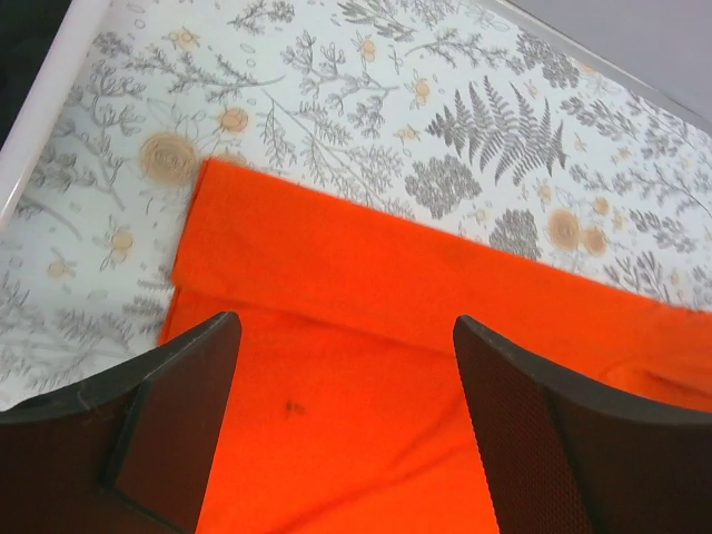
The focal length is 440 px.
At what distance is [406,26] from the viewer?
37.8 centimetres

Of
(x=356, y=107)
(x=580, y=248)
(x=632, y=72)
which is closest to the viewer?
(x=356, y=107)

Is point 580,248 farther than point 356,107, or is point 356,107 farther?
point 580,248

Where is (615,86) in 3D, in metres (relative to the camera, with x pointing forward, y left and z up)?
(0.460, -0.286, 0.197)

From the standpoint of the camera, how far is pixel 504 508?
0.101 m

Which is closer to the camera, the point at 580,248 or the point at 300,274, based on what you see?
the point at 300,274

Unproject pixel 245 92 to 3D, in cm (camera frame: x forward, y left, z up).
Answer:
(32.6, 7.7, 13.4)

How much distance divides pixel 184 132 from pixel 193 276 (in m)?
0.103

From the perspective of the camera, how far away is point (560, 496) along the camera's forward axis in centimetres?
7.4

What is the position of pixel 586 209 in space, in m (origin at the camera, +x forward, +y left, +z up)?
(0.433, -0.240, 0.061)

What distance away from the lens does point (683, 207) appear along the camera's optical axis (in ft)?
1.580

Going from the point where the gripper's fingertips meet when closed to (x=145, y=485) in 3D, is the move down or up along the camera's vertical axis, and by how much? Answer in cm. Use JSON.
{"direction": "down", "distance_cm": 2.3}

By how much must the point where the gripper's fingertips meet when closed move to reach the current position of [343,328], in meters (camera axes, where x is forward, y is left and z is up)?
(0.187, 0.002, -0.026)

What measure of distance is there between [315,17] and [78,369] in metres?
0.314

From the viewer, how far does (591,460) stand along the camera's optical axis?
0.213ft

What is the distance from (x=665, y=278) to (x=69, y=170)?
22.07 inches

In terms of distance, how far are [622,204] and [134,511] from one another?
50.7cm

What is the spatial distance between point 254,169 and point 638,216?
0.400 metres

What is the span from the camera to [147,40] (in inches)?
12.01

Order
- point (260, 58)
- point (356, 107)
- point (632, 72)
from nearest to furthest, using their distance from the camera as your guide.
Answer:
point (260, 58)
point (356, 107)
point (632, 72)

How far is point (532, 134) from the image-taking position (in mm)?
416

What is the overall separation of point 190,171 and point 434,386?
252 mm

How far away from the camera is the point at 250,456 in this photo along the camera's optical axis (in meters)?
0.309

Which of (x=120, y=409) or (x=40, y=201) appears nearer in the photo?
(x=120, y=409)

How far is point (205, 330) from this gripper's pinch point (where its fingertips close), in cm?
4.7

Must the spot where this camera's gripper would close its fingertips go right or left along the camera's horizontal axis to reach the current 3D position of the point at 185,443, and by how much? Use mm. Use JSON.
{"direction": "left", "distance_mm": 37}

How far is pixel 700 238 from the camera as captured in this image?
0.487 metres
